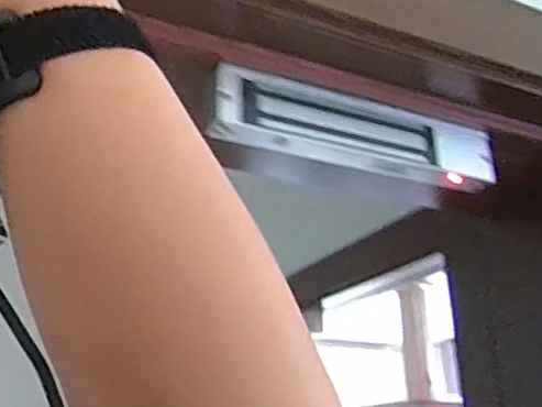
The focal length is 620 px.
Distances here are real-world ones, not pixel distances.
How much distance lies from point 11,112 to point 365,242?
0.893m

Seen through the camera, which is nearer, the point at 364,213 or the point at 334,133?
the point at 334,133

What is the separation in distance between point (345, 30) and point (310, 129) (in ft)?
0.246

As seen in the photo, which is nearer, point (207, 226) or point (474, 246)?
point (207, 226)

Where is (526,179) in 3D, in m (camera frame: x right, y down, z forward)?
(0.349, -0.032, 0.857)

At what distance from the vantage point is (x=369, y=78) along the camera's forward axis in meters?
0.485

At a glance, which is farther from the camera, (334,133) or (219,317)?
(334,133)

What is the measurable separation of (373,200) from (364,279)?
0.139 metres

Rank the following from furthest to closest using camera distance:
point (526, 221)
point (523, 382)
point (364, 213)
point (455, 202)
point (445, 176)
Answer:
1. point (364, 213)
2. point (455, 202)
3. point (526, 221)
4. point (523, 382)
5. point (445, 176)

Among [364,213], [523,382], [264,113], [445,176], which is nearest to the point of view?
[264,113]

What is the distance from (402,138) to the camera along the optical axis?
494mm

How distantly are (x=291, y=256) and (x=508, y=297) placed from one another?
452mm

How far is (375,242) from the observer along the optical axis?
1.043 m

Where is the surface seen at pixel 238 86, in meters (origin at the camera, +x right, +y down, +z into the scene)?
(-0.023, -0.083, 0.437)

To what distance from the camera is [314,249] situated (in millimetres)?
1139

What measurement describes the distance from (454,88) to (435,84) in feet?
0.057

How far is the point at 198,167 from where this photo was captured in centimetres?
20.5

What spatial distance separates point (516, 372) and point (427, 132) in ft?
1.336

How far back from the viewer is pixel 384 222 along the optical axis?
1.014m

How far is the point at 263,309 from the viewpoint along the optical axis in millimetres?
193

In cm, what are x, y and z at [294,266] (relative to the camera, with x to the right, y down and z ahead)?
(4.4, 12.1, 117.6)

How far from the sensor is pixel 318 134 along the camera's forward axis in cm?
46.0

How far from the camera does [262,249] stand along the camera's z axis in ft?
0.657
